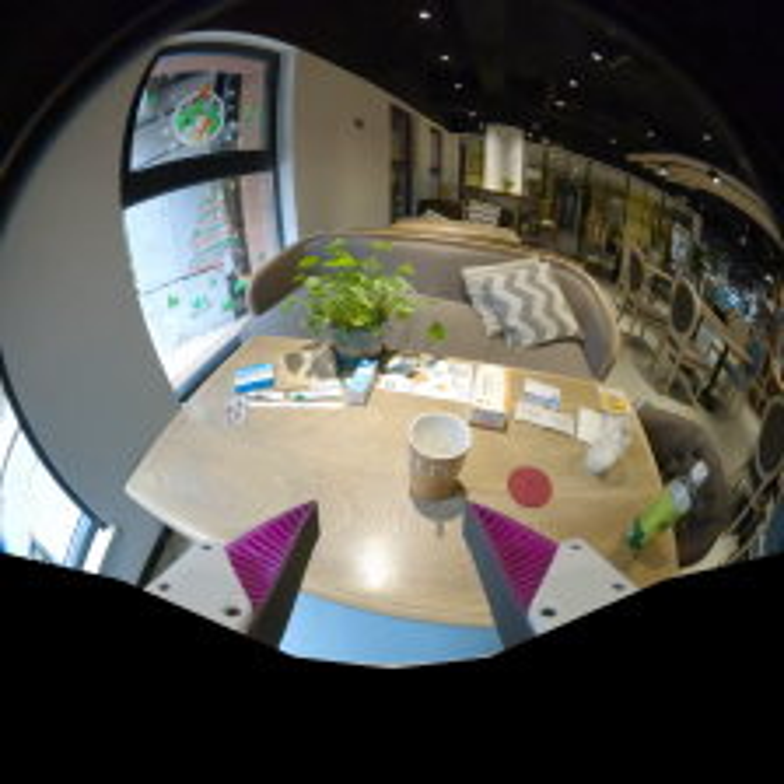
Going straight from the striped cushion at 533,309 to the small red round coaster at 533,488 covers 101.8 centimeters.
Comparing how far the striped cushion at 533,309 and the leafy green potted plant at 351,299 are from the camera, the farther is the striped cushion.
The cup at 439,446 is roughly 7.2 centimeters across.
Looking through the camera, the cup at 439,446 is about 49.3 centimeters away.
